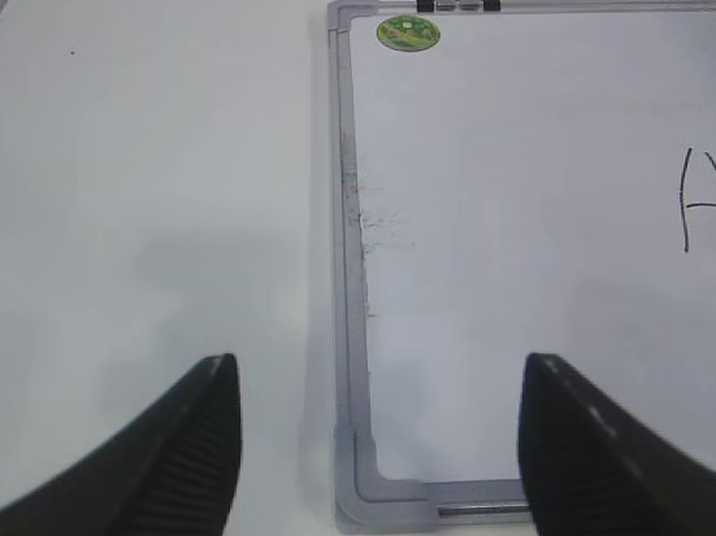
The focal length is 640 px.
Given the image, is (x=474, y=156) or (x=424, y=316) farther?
(x=474, y=156)

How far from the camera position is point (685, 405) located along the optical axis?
337 mm

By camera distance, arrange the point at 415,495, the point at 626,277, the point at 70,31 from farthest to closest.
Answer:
the point at 70,31
the point at 626,277
the point at 415,495

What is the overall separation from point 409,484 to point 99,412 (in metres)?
0.162

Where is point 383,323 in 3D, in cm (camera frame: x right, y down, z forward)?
(1.5, 3.2, 36.6)

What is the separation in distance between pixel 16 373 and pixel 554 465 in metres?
0.329

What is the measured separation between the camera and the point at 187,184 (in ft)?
1.425

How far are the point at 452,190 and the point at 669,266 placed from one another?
141 mm

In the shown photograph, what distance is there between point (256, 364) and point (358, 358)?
0.181ft

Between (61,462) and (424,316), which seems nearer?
(61,462)

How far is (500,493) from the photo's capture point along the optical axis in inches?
12.19

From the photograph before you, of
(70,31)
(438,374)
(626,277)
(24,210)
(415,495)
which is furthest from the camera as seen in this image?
(70,31)

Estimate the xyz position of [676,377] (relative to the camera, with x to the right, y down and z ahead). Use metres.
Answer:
(0.171, 0.058, 0.347)

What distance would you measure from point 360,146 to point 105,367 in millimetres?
222

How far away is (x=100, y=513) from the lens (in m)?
0.072

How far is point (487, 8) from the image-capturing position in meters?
0.557

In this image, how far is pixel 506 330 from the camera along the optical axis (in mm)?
364

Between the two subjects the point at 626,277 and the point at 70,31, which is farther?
the point at 70,31

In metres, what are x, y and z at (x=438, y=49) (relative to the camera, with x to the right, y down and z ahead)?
(0.067, -0.182, 0.523)

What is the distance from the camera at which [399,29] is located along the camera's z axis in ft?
1.768

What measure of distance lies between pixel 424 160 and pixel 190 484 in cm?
37.3

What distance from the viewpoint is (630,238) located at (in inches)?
15.88

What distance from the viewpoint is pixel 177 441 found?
0.089 m
